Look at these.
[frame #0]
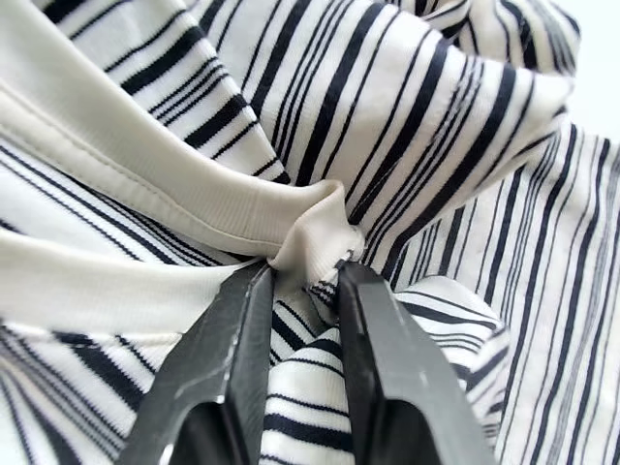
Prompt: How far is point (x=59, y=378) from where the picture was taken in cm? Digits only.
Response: 6.6

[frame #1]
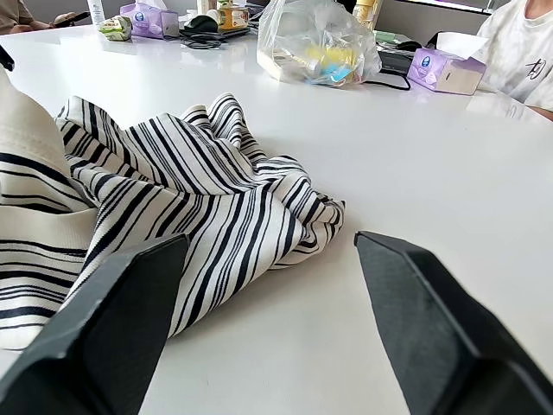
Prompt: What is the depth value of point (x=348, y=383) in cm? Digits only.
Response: 11.4

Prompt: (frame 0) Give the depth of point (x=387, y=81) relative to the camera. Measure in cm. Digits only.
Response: 7.6

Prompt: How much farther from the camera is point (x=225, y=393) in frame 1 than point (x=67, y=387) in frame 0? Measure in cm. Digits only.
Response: 3.9

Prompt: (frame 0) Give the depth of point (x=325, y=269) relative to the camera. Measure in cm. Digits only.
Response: 8.7

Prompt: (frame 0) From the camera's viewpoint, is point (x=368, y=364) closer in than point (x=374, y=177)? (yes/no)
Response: yes

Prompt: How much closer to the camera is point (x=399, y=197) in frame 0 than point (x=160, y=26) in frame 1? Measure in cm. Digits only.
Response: 57.8

